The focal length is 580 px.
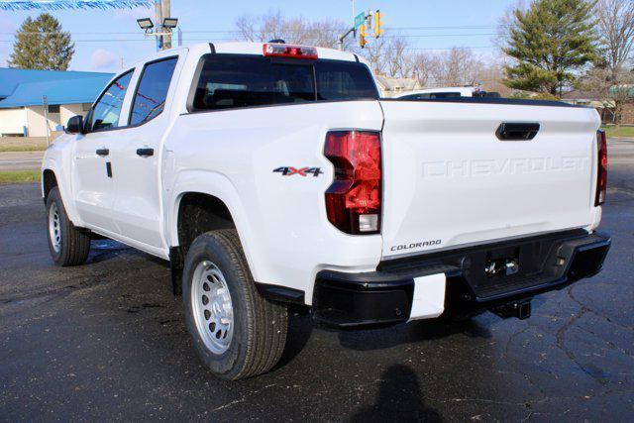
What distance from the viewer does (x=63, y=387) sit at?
3.40 m

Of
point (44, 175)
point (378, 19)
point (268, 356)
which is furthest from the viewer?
point (378, 19)

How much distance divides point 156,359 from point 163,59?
2182 mm

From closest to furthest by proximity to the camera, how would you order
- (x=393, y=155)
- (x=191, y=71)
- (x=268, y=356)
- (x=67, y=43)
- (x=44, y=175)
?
(x=393, y=155)
(x=268, y=356)
(x=191, y=71)
(x=44, y=175)
(x=67, y=43)

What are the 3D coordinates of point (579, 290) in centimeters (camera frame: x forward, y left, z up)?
(511, -232, -70)

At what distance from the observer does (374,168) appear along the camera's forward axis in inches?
103

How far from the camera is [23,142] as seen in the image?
39031 mm

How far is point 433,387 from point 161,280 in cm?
320

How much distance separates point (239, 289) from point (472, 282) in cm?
124

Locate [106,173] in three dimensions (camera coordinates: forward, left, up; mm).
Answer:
(4750, 1733, 310)

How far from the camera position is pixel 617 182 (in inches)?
519

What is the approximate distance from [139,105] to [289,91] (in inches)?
46.5

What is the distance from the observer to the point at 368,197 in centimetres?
261

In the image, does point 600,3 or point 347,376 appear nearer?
point 347,376

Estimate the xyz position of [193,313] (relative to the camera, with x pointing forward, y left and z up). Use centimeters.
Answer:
(368, 79, -65)

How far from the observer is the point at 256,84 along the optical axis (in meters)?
4.38

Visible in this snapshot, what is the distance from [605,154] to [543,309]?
60.4 inches

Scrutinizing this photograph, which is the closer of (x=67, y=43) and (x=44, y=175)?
(x=44, y=175)

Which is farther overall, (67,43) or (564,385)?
(67,43)

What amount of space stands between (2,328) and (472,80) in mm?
76864

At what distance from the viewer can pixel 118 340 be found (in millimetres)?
4125

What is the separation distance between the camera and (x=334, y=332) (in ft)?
13.9

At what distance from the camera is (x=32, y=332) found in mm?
4281
